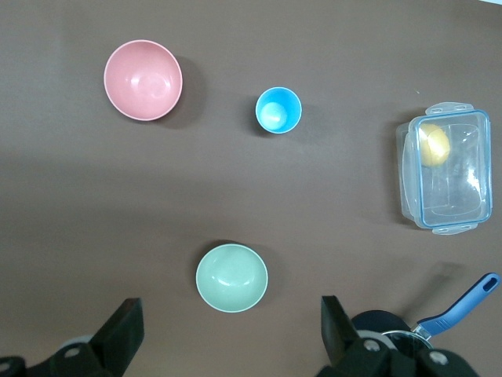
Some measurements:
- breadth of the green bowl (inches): 5.6
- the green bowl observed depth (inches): 24.2
